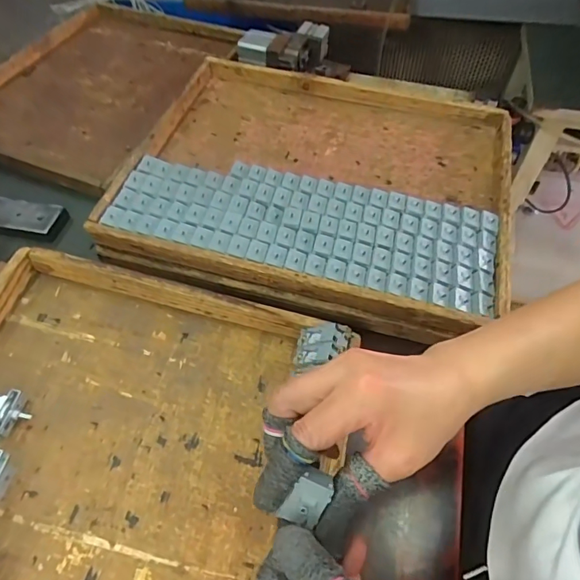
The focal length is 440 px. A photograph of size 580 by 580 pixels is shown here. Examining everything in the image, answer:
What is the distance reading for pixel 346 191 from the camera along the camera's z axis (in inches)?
22.45

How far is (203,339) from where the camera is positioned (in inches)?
19.49

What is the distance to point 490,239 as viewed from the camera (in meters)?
0.535

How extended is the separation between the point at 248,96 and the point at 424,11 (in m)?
0.543

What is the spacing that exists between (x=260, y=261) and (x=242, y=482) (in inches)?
9.23

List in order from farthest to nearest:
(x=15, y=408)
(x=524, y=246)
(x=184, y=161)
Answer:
(x=524, y=246), (x=184, y=161), (x=15, y=408)

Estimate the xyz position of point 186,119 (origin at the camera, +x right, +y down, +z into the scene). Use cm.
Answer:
(-16.0, -26.3, 67.9)

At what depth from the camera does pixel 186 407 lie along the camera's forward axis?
45.2 cm

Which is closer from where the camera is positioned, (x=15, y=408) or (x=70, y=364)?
(x=15, y=408)

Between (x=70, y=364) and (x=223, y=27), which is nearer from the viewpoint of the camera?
(x=70, y=364)

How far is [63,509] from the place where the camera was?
38.9 cm

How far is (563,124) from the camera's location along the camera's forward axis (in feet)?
2.502

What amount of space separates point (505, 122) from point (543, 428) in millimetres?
457

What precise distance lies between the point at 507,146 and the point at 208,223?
0.432 meters

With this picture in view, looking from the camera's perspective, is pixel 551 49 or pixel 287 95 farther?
pixel 551 49

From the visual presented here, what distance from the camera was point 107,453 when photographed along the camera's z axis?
1.372 feet

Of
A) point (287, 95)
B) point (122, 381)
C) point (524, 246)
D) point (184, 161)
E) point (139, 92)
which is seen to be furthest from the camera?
point (524, 246)

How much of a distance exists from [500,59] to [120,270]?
1129 millimetres

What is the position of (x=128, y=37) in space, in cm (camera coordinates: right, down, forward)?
(-34.1, -53.2, 93.0)

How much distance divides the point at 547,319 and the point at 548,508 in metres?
0.137

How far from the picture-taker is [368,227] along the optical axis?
21.41 inches

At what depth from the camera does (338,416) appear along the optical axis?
9.67 inches

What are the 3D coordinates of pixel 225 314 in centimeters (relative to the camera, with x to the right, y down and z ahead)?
(-7.4, 2.9, 50.4)
